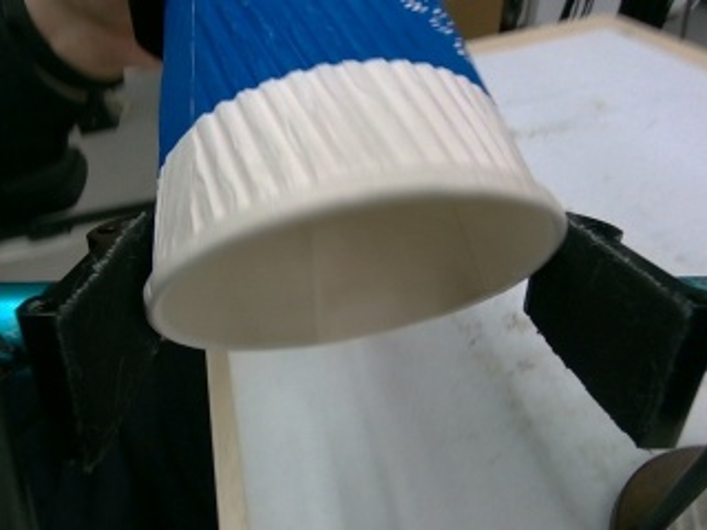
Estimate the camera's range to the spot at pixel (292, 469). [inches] 9.4 in
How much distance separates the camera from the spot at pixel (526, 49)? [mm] 603 mm
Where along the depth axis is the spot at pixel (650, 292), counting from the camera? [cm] 7.6 cm
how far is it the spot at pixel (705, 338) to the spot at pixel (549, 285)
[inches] 1.2 in
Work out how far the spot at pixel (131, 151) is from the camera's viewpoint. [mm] 1767 mm
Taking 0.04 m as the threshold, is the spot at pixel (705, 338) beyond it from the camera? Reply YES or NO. YES
